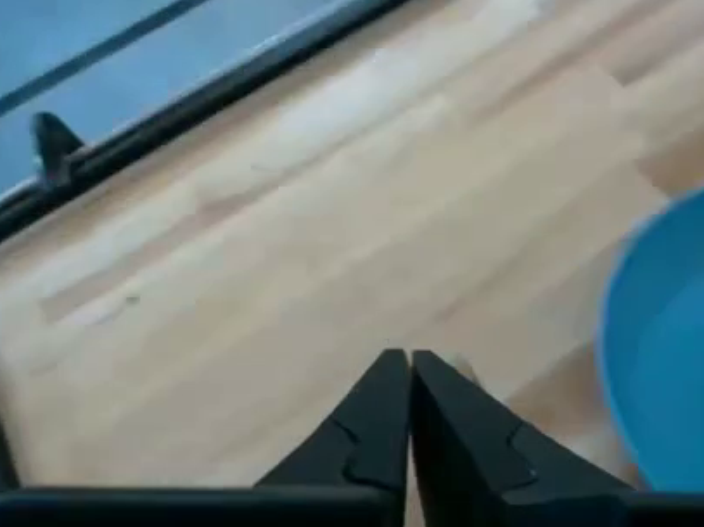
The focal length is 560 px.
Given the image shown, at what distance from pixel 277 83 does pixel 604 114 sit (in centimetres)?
26.1

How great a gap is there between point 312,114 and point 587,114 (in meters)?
0.212

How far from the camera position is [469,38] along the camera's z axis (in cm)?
46.5

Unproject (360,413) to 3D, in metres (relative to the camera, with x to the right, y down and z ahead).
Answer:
(0.001, 0.020, 0.076)

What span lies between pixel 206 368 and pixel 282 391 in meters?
0.057

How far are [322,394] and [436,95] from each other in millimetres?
249

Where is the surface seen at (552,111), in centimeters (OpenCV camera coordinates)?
(15.2, -11.5, 42.2)

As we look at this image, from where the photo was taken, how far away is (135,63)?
1834 mm

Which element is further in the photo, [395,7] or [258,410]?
[395,7]

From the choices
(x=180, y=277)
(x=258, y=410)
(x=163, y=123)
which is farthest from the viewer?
(x=163, y=123)

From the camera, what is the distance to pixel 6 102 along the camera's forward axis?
6.148ft

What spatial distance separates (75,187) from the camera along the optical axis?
45.7 cm

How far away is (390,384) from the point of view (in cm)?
8.7

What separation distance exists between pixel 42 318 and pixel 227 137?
7.80 inches

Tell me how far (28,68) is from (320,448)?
2.252m

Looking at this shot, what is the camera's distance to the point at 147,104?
1747mm

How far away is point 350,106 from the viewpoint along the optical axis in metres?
0.455

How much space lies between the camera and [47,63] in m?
1.912

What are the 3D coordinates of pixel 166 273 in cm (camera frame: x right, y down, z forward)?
(-13.7, 0.8, 41.7)

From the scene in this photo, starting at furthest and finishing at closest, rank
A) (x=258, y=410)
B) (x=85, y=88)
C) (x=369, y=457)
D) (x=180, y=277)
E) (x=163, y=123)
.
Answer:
(x=85, y=88) → (x=163, y=123) → (x=180, y=277) → (x=258, y=410) → (x=369, y=457)

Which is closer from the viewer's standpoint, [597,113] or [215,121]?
[597,113]

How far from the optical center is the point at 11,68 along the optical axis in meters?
1.935

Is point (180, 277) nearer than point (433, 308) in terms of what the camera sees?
No
